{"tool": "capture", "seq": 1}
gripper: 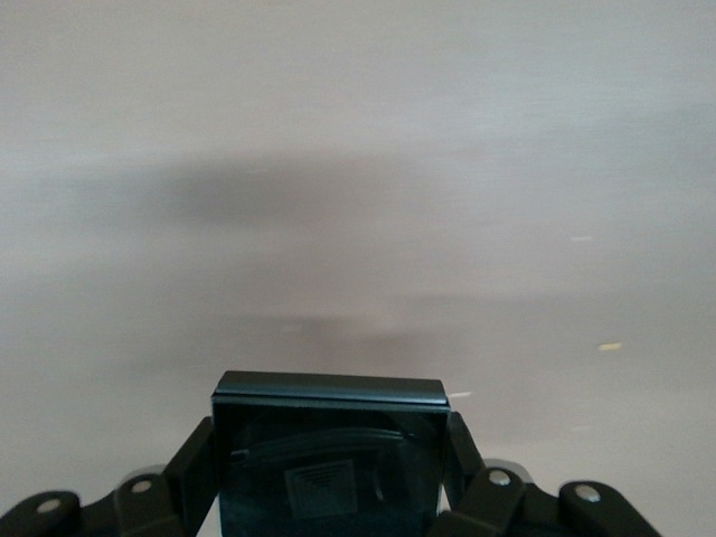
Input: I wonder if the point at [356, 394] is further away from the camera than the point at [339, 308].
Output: no
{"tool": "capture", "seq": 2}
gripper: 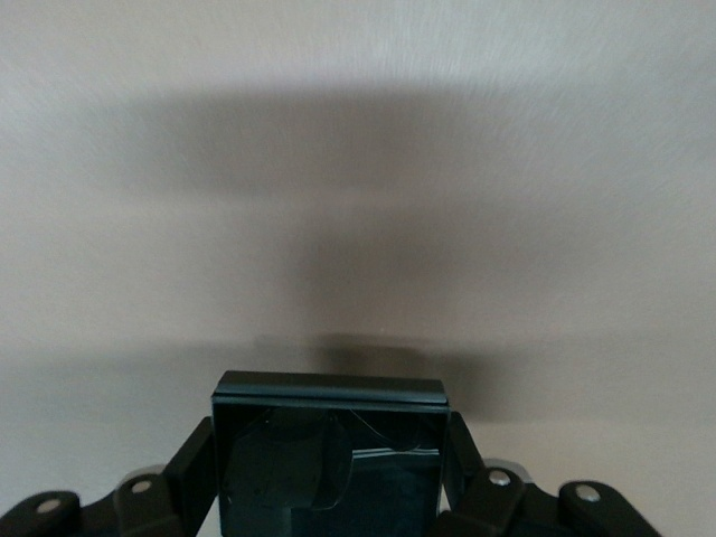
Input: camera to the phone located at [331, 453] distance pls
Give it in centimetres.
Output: approximately 13.2cm
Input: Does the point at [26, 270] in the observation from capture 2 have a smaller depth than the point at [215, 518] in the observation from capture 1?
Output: yes
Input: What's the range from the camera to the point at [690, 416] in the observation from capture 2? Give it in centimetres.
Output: approximately 16.6cm
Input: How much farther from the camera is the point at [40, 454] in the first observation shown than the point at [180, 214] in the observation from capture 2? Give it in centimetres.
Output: 10.5cm
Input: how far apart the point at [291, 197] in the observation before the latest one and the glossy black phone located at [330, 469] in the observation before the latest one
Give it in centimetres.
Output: approximately 13.2cm
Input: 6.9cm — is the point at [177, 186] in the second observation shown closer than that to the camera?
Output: no
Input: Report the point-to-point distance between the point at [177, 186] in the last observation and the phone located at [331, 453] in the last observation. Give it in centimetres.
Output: approximately 10.3cm
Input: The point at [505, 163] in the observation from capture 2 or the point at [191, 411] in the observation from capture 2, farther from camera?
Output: the point at [191, 411] in the observation from capture 2
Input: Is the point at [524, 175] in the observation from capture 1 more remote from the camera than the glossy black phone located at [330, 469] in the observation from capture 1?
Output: yes
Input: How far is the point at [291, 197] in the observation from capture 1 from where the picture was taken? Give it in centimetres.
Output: approximately 21.8cm
